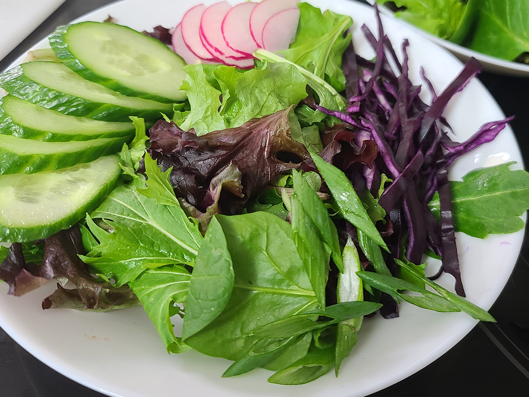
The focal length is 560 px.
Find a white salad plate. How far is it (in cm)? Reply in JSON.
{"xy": [196, 376], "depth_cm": 21.4}
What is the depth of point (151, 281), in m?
0.226
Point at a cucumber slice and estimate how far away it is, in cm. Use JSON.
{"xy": [75, 94], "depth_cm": 26.3}
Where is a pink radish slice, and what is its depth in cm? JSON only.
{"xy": [215, 31], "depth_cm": 33.2}
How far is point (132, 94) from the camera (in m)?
0.275
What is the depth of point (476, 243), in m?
0.258
